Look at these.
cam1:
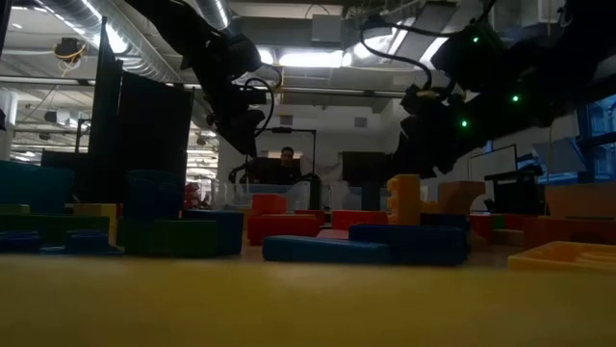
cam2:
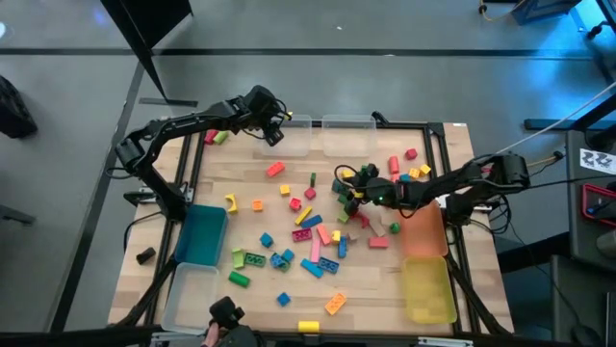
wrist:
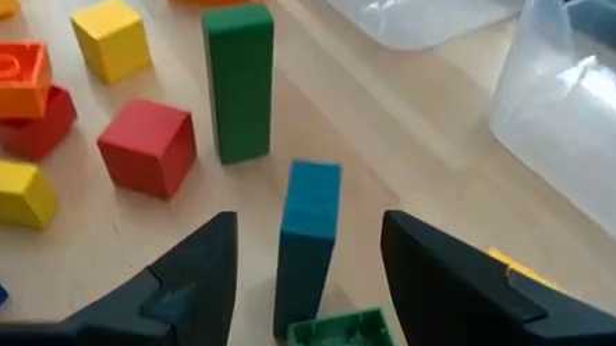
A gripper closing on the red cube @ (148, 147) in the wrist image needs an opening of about 0.043 meters.
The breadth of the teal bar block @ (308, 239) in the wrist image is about 0.013 meters.
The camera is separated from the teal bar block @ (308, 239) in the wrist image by 0.110 meters.
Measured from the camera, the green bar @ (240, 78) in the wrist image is 0.178 meters away.
